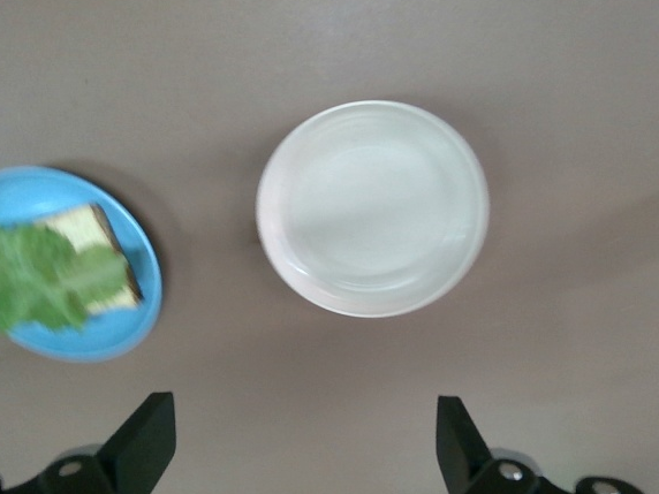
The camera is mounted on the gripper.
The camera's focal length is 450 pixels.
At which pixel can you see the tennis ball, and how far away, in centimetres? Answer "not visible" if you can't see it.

not visible

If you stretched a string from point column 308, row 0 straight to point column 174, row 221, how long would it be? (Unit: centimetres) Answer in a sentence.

The real-world distance between point column 308, row 0 and point column 174, row 221 is approximately 23.1 centimetres.

